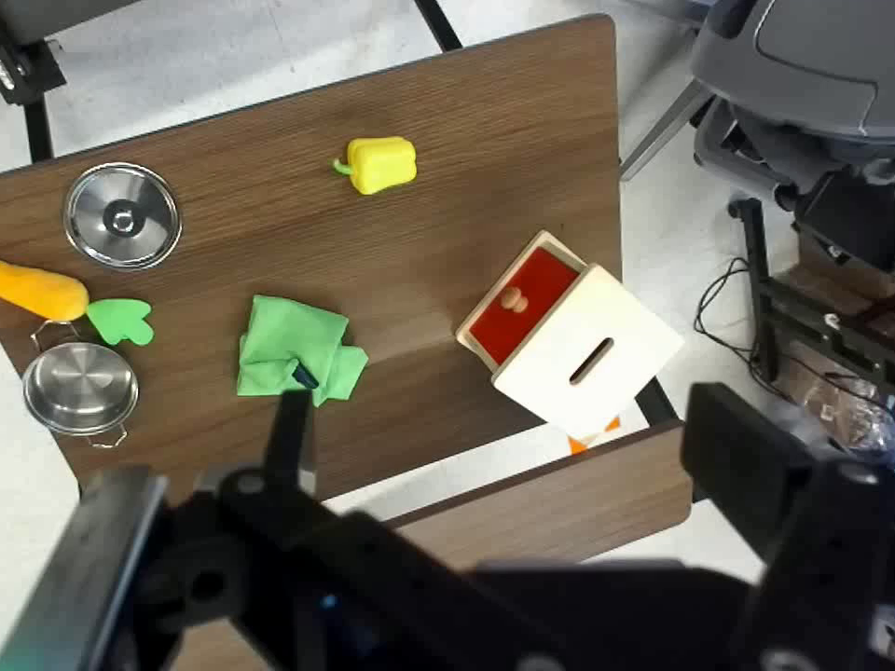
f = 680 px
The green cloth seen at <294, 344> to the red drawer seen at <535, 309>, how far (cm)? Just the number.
23.4

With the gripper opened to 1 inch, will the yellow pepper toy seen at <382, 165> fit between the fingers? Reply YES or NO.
NO

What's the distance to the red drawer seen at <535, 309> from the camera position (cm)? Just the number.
66.3

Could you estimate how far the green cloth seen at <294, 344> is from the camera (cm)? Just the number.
64.4

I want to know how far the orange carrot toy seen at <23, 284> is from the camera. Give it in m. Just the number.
0.573

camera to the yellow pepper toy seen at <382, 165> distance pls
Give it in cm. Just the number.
59.3

